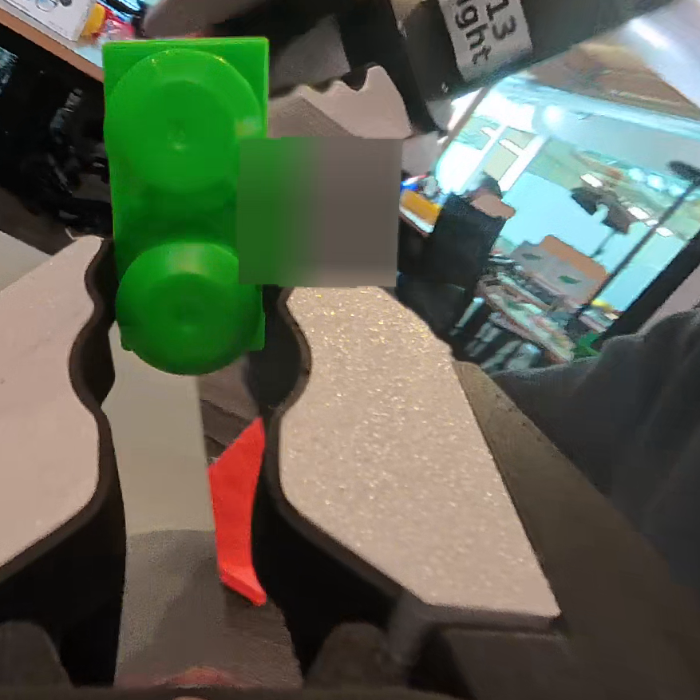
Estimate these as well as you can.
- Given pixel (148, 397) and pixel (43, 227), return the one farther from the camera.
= pixel (43, 227)
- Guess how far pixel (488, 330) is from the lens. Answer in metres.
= 3.1
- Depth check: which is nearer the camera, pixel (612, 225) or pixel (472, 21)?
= pixel (472, 21)
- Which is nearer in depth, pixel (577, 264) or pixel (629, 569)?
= pixel (629, 569)
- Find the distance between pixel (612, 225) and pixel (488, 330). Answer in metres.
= 1.1
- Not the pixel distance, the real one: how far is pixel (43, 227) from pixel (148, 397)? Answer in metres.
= 2.2
